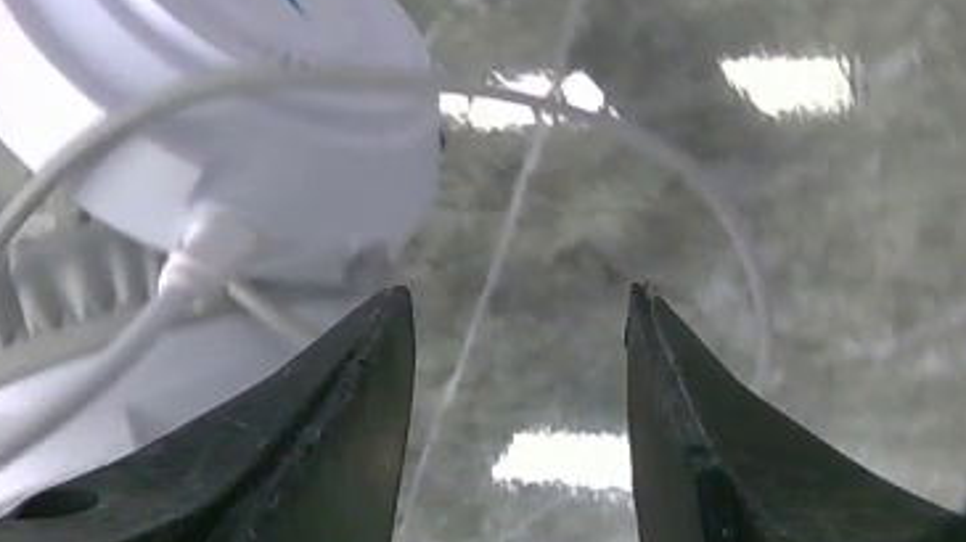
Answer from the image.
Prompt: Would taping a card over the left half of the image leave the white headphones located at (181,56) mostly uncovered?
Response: no

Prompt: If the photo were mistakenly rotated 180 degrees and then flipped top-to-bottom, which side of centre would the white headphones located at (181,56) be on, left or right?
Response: right

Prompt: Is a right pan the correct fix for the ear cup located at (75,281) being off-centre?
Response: no

